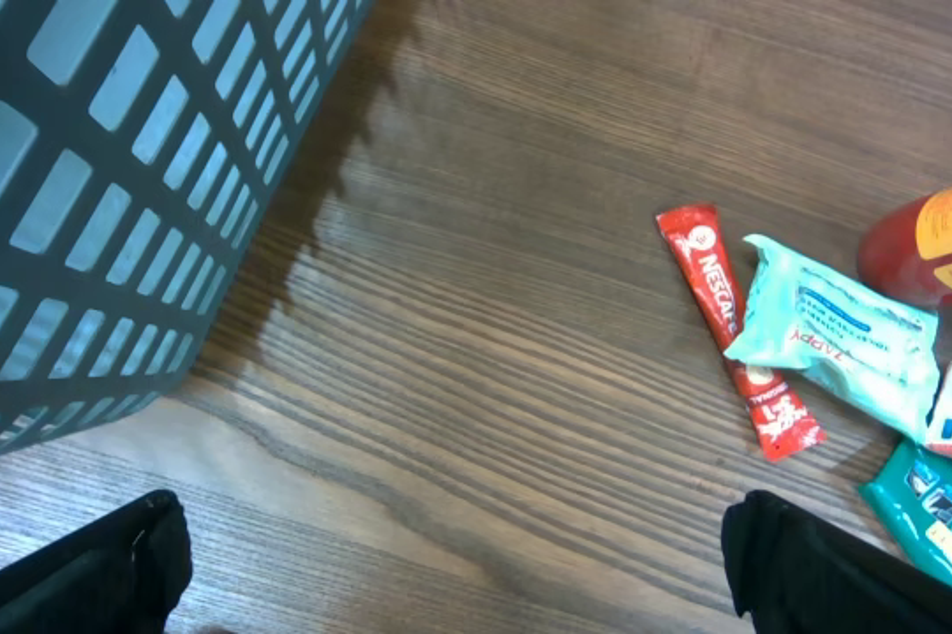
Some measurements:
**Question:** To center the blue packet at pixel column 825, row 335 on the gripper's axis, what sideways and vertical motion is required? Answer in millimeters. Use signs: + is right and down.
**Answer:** [193, 70]

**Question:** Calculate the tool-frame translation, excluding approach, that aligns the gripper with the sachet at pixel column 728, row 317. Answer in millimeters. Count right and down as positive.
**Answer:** [151, 71]

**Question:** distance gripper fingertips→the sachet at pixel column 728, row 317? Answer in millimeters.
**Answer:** 278

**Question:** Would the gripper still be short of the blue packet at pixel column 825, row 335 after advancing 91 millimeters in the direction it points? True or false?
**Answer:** true

